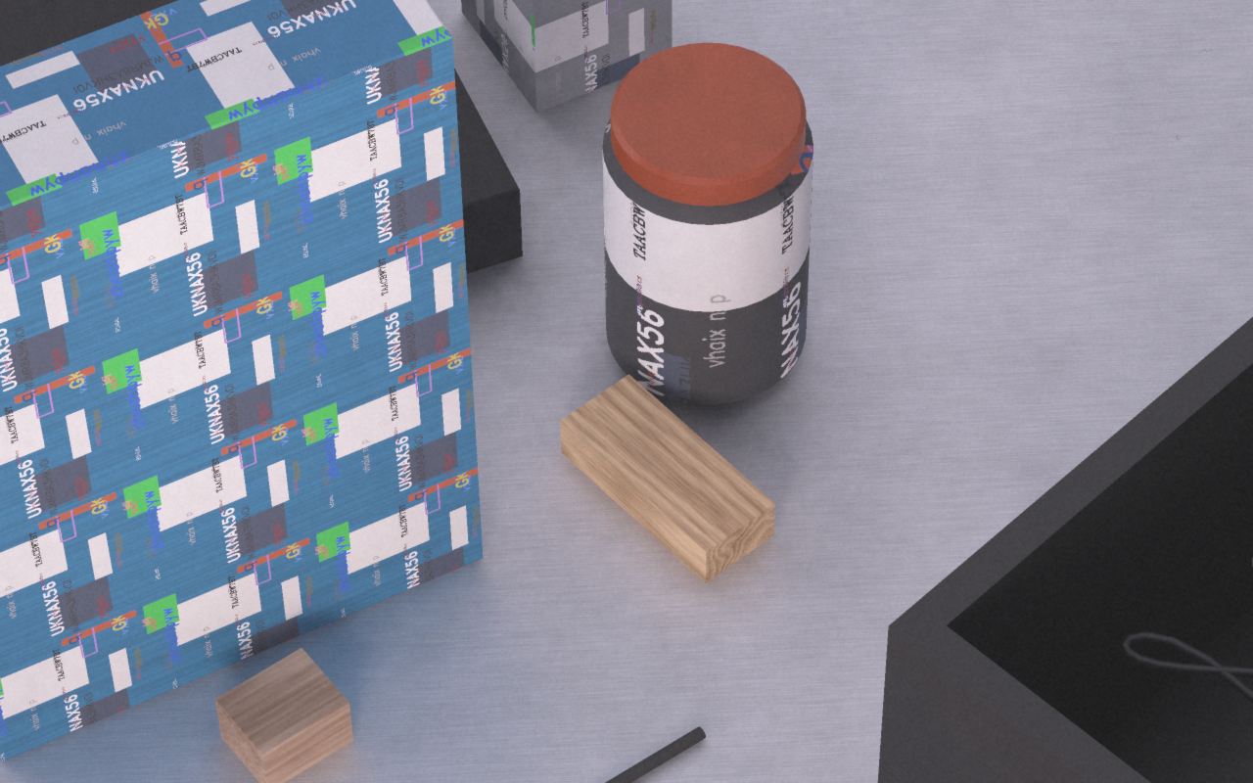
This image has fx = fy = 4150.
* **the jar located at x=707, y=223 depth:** 5 ft
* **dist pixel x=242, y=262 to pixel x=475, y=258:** 1 ft
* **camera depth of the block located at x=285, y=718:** 5 ft
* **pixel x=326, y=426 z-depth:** 5 ft
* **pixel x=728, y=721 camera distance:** 5 ft
